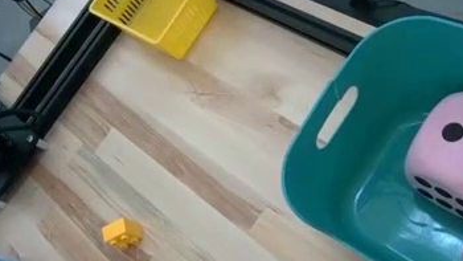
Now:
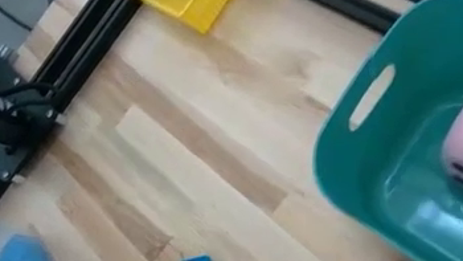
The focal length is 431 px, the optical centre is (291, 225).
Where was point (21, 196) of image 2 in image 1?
[2, 221]
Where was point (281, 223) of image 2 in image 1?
[257, 239]
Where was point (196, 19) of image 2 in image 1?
[172, 45]
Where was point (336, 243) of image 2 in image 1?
[310, 256]
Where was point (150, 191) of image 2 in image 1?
[130, 212]
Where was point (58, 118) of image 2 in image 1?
[39, 143]
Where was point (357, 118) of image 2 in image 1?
[325, 136]
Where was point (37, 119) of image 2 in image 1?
[18, 145]
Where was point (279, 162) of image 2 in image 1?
[255, 180]
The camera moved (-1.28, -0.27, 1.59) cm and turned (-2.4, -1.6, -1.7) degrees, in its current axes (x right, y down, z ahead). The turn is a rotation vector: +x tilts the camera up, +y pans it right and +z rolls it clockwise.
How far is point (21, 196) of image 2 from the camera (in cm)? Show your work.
In image 1: (2, 221)
Lens distortion: small
Corrected for the turn = (2, 221) rotated by (2.4, 1.6, 1.7) degrees = (19, 195)
Disparity in x = 19 − 21 = -2 px, too small to triangulate
Depth ≈ 61.5 cm
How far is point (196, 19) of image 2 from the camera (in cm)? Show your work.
In image 1: (172, 45)
Lens distortion: small
Corrected for the turn = (172, 45) rotated by (2.4, 1.6, 1.7) degrees = (188, 21)
Disparity in x = 188 − 196 = -8 px, too small to triangulate
Depth ≈ 52.6 cm
